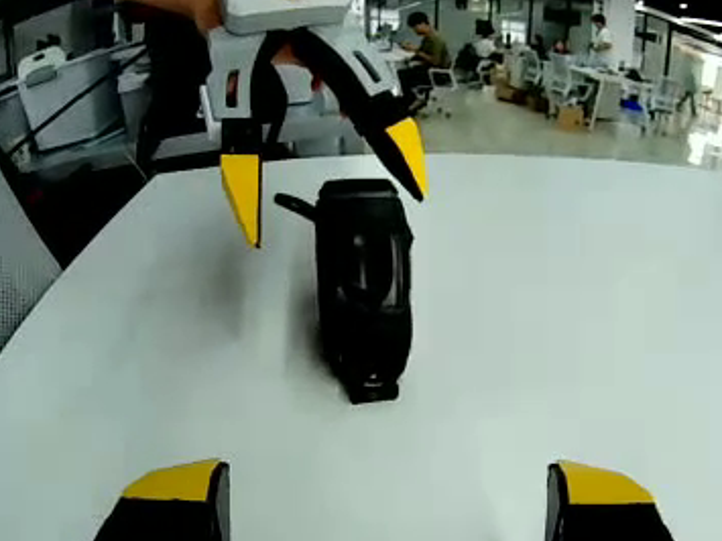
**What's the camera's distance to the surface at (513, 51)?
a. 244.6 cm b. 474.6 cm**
b

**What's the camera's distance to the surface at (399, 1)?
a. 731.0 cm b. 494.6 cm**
b

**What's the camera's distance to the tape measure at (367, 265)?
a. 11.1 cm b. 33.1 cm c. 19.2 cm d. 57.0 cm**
c

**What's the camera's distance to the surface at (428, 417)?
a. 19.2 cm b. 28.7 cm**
a

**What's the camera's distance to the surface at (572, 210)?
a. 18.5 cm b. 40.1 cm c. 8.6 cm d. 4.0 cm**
b

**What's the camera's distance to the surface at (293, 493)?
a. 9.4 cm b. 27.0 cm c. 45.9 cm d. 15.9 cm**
d

